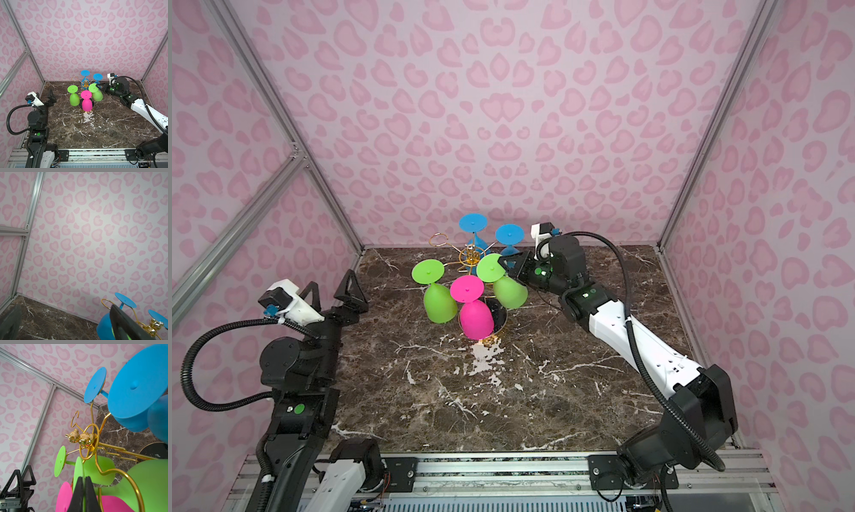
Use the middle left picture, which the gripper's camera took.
Tell me by how much the wall at pixel (93, 237) is farther from the camera than the surface at (7, 211). 27.0 centimeters
Estimate depth: the surface at (62, 237). 56.8 centimeters
The surface at (86, 188) is how far from the camera? 54.4 centimeters
I'm wondering how far the surface at (19, 187) is from the wall at pixel (93, 237). 44.5 centimeters
